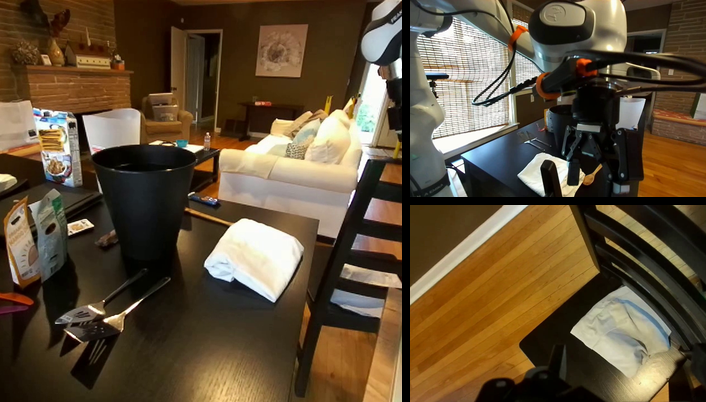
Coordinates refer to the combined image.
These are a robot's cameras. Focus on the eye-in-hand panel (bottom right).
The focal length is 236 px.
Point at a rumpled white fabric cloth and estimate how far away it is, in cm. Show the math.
Position in the image: (616, 330)
Opposite edges: (594, 305), (647, 355)
Apparent span = sqrt((647 - 594)**2 + (355 - 305)**2) = 73 px
Physical span ~ 22.8 cm
Depth = focal length * physical span / apparent span = 236 * 22.8 / 73 = 73.7 cm
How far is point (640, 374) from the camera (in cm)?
77.3
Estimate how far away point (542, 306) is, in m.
1.384
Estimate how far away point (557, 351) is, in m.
0.143
